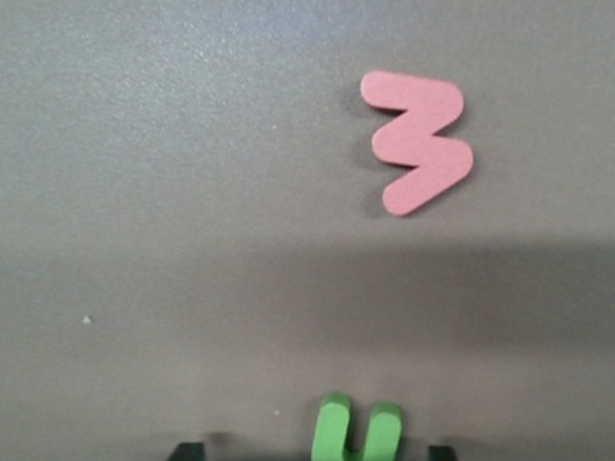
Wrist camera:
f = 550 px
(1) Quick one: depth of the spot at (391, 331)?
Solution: 15.1 centimeters
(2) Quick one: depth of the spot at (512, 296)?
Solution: 14.6 centimeters
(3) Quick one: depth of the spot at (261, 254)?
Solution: 15.4 centimeters
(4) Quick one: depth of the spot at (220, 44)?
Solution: 15.0 centimeters
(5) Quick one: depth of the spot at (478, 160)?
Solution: 14.4 centimeters
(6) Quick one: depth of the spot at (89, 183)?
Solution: 15.8 centimeters
